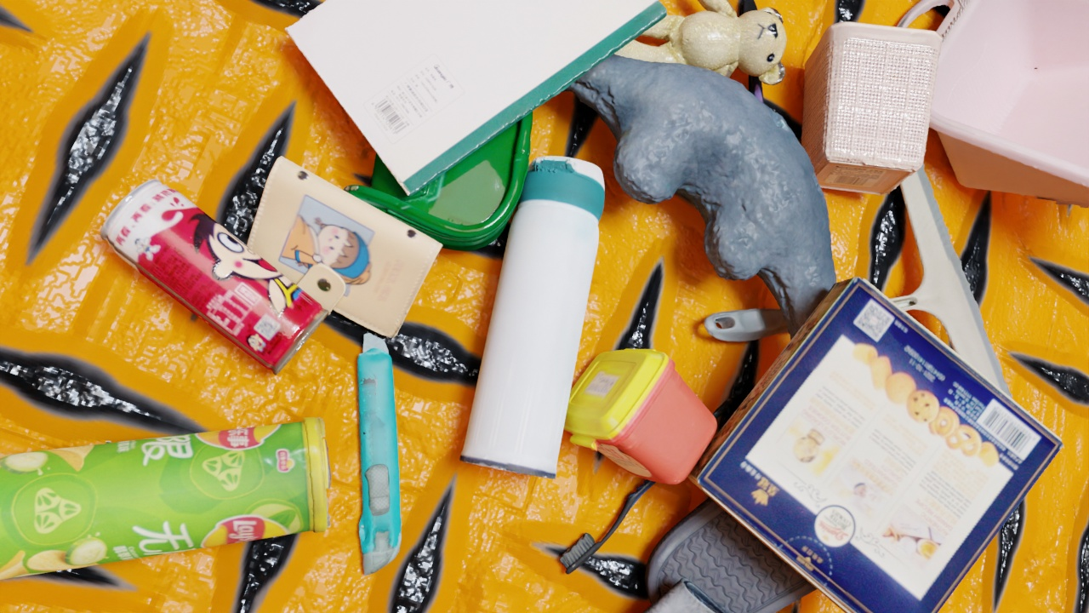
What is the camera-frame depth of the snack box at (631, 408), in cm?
55.3
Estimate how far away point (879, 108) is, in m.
0.597
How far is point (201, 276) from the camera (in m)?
0.463
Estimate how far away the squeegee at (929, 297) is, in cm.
64.8
